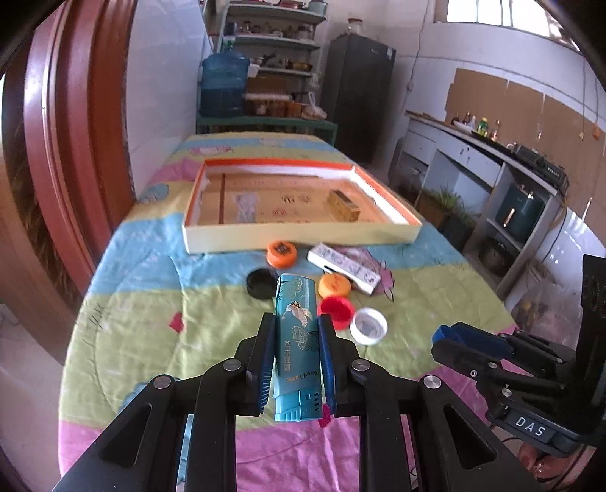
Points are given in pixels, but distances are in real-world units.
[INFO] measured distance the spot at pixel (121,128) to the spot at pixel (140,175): 10.9 centimetres
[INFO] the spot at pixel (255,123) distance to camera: 110.3 centimetres
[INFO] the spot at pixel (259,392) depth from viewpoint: 6.9 centimetres
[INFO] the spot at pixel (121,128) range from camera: 22.2 centimetres
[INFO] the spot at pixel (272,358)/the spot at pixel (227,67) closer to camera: the spot at pixel (272,358)
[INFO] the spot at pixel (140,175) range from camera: 32.1 centimetres
